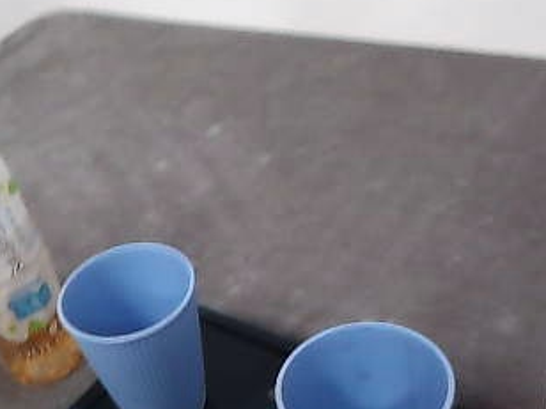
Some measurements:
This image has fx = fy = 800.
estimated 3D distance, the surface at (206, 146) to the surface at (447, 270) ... 28.2 centimeters
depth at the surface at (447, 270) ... 58.7 centimeters
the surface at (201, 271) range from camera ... 62.6 centimeters
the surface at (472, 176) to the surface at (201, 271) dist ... 23.2 centimeters
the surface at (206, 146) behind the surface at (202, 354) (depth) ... 27.1 centimeters
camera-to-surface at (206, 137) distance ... 78.1 centimeters
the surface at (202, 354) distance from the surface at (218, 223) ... 19.0 centimeters
